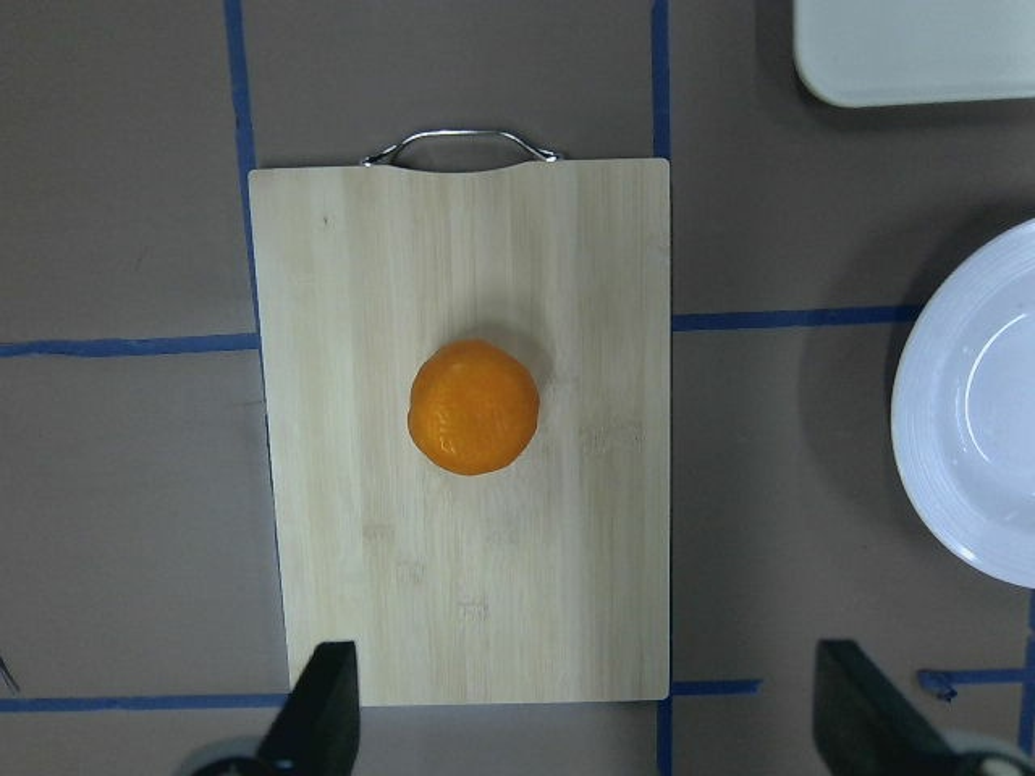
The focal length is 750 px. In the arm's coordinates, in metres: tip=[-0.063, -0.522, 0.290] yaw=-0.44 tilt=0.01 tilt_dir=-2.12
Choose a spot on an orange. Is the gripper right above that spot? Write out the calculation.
Orange: at (473, 419)
Going straight down, the gripper lands at: (546, 424)
Gap right in the picture: about -0.039 m
Gap up in the picture: about 0.016 m
Picture right, in the arm's axes = (cos(yaw), sin(yaw)) = (cos(-0.44), sin(-0.44)) = (0.905, -0.426)
Picture up, in the arm's axes = (-sin(yaw), cos(yaw)) = (0.426, 0.905)
Move = gap right * picture right + gap up * picture up = -0.039 * (0.905, -0.426) + 0.016 * (0.426, 0.905) = (-0.028, 0.031) m
Target = tip + move = (-0.063, -0.522) + (-0.028, 0.031) = (-0.091, -0.491) m
Length of the move = sqrt((-0.028)^2 + 0.031^2) = 0.042 m
Lined up (within 0.02 m)? 0.042 >= 0.02, so no
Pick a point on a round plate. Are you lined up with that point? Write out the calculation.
Round plate: at (964, 380)
Going straight down, the gripper lands at: (546, 424)
Gap right in the picture: about 0.246 m
Gap up in the picture: about 0.023 m
Picture right, in the arm's axes = (cos(yaw), sin(yaw)) = (cos(-0.44), sin(-0.44)) = (0.905, -0.426)
Picture up, in the arm's axes = (-sin(yaw), cos(yaw)) = (0.426, 0.905)
Move = gap right * picture right + gap up * picture up = 0.246 * (0.905, -0.426) + 0.023 * (0.426, 0.905) = (0.232, -0.084) m
Target = tip + move = (-0.063, -0.522) + (0.232, -0.084) = (0.169, -0.606) m
Length of the move = sqrt(0.232^2 + (-0.084)^2) = 0.247 m
Lined up (within 0.02 m)? 0.247 >= 0.02, so no
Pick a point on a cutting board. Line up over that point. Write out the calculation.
Cutting board: at (511, 586)
Going straight down, the gripper lands at: (546, 424)
Gap right in the picture: about -0.023 m
Gap up in the picture: about -0.103 m
Picture right, in the arm's axes = (cos(yaw), sin(yaw)) = (cos(-0.44), sin(-0.44)) = (0.905, -0.426)
Picture up, in the arm's axes = (-sin(yaw), cos(yaw)) = (0.426, 0.905)
Move = gap right * picture right + gap up * picture up = -0.023 * (0.905, -0.426) + (-0.103) * (0.426, 0.905) = (-0.065, -0.083) m
Target = tip + move = (-0.063, -0.522) + (-0.065, -0.083) = (-0.128, -0.605) m
Length of the move = sqrt((-0.065)^2 + (-0.083)^2) = 0.105 m
Lined up already (within 0.02 m)? 0.105 >= 0.02, so no
